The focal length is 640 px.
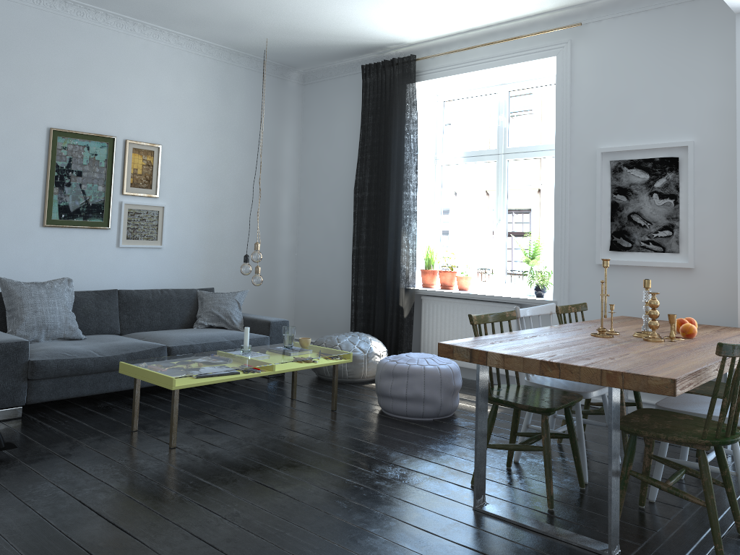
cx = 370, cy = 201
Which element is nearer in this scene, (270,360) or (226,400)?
(226,400)

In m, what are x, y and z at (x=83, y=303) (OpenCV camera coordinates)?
(-2.25, 0.80, 5.00)

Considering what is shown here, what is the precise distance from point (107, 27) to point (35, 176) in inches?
57.5

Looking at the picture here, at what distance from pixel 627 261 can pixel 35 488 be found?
156 inches

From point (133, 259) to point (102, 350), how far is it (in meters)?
1.46

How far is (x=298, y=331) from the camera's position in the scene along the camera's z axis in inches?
278

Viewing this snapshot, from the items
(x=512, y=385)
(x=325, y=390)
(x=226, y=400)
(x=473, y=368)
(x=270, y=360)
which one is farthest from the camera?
(x=270, y=360)

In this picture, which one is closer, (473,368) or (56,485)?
(56,485)

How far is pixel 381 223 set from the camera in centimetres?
618

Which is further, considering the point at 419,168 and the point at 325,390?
the point at 419,168

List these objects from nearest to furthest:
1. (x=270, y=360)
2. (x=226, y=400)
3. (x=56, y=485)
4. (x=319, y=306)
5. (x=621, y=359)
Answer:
(x=621, y=359)
(x=56, y=485)
(x=226, y=400)
(x=319, y=306)
(x=270, y=360)

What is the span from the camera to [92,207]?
5482mm

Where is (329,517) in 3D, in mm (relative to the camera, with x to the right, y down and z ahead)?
(-169, 1326, 2675)

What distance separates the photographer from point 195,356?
1090 centimetres

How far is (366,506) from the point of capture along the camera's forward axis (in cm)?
280

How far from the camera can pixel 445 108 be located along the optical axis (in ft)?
21.5

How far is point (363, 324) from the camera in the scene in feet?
20.4

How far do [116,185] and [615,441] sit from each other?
15.2 ft

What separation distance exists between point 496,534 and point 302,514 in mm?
808

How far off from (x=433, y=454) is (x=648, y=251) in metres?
2.25

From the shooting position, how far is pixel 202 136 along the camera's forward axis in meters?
6.32

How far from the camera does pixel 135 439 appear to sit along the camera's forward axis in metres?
3.62

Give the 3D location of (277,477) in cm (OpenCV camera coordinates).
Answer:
(-45, 134, 310)
